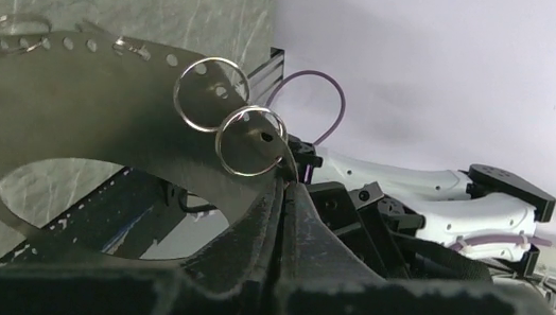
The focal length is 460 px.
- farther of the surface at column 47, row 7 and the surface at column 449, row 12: The surface at column 449, row 12
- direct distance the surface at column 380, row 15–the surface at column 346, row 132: 222 mm
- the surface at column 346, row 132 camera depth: 846 mm
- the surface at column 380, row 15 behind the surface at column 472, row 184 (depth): 197 mm
